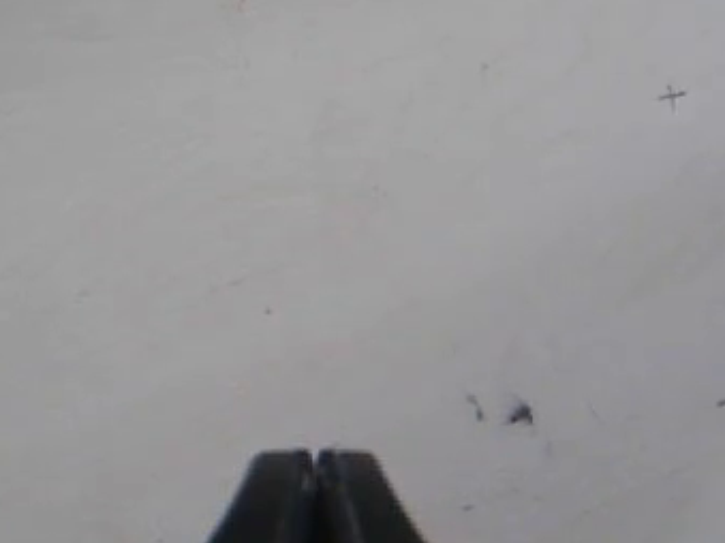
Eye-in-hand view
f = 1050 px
The depth at the spot at [557, 251] is 35.3 centimeters.
In this image, the depth of the spot at [122, 447] is roughly 31.9 centimeters.
Taking depth into account, the spot at [146, 503] and the spot at [88, 221] are 9.4 centimeters apart.
From the viewpoint of this photo, the spot at [428, 167] is 36.0 centimeters away.
Measured from the camera, the spot at [88, 221] is 34.3 centimeters away.
The vector from the spot at [122, 447] to the spot at [428, 167] has a length of 13.7 centimeters.
